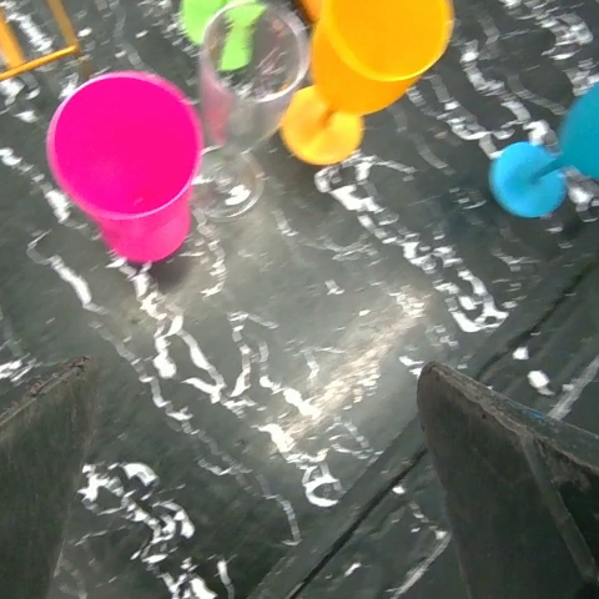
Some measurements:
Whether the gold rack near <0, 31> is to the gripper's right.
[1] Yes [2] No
2

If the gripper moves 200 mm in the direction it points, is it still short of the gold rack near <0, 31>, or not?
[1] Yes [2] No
1

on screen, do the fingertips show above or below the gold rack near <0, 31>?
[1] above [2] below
2

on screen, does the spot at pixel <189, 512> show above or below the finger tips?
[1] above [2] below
2

